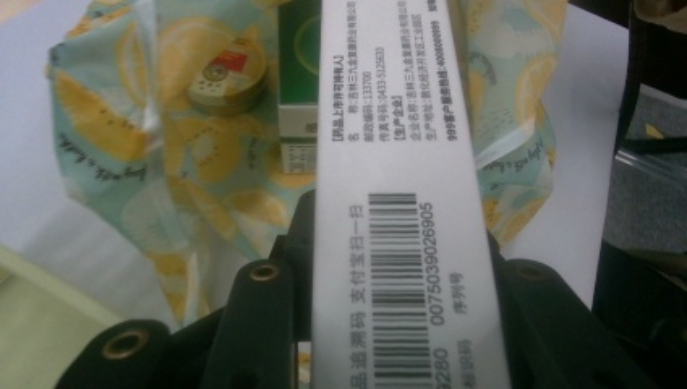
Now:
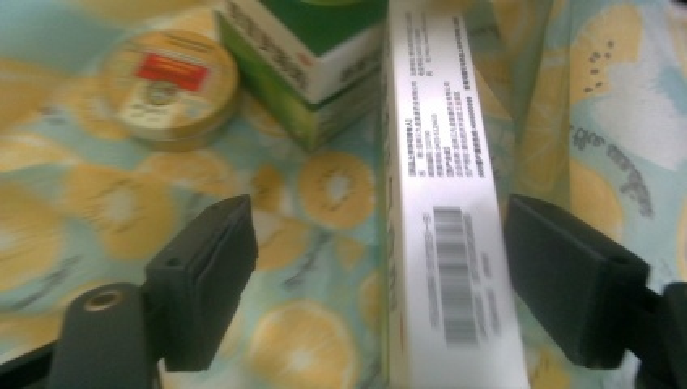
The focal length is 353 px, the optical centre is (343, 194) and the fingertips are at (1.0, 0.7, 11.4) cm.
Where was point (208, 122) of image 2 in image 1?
[249, 91]
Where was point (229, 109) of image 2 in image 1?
[263, 83]
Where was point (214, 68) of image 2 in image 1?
[251, 55]
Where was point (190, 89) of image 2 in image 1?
[236, 70]
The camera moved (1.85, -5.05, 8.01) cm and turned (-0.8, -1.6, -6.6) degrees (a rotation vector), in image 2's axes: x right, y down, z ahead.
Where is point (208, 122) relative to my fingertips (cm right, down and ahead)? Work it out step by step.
Same point in image 1: (249, 91)
Lens distortion: small
With the camera's turn undone = (249, 91) rotated by (0.8, 1.6, 6.6) degrees = (272, 77)
Parallax in x = 272 - 208 = 64 px
Pixels from centre = 272 - 343 = -71 px
Depth = (focal length * move right - pixels from centre * move ahead) / parallax = (353 * 1.85 - (-71) * 8.01) / 64 = (653.05 - (-568.71)) / 64 = 1221.76 / 64 = 19.1 cm
Right of the camera = (x - centre x) * depth / focal length = (208 - 343) * 19.1 / 353 = -7.3 cm
Down from the camera = (y - centre y) * depth / focal length = (122 - 194) * 19.1 / 353 = -3.9 cm
Offset = (right, down, depth) - fingertips = (-7.3, -3.9, 19.1) - (1.0, 0.7, 11.4) = (-8.3, -4.6, 7.7) cm
Between the fingers? no
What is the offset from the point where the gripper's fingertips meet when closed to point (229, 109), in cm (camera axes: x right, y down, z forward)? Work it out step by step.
Same point in image 1: (263, 83)
Lens distortion: small
With the camera's turn undone = (263, 83) rotated by (0.8, 1.6, 6.6) degrees = (286, 70)
Parallax in x = 286 - 229 = 57 px
Pixels from centre = 286 - 343 = -57 px
Depth = (focal length * move right - pixels from centre * move ahead) / parallax = (353 * 1.85 - (-57) * 8.01) / 57 = (653.05 - (-456.57)) / 57 = 1109.62 / 57 = 19.5 cm
Right of the camera = (x - centre x) * depth / focal length = (229 - 343) * 19.5 / 353 = -6.3 cm
Down from the camera = (y - centre y) * depth / focal length = (109 - 194) * 19.5 / 353 = -4.7 cm
Offset = (right, down, depth) - fingertips = (-6.3, -4.7, 19.5) - (1.0, 0.7, 11.4) = (-7.3, -5.4, 8.1) cm
Between the fingers? no
